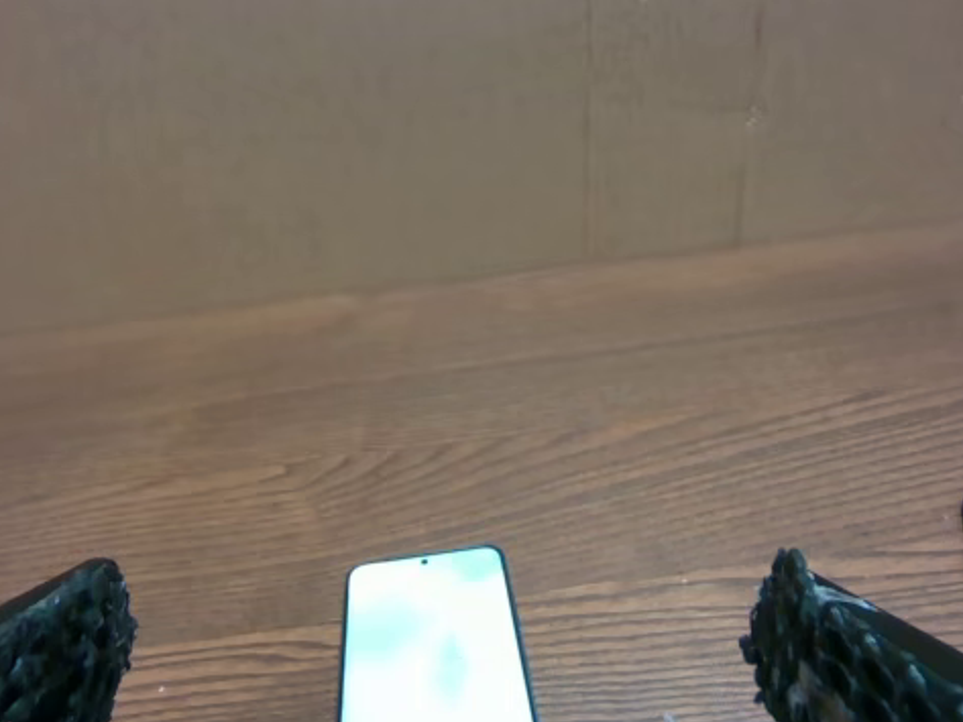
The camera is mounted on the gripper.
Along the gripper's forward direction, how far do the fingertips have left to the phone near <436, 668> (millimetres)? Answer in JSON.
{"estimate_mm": 117}
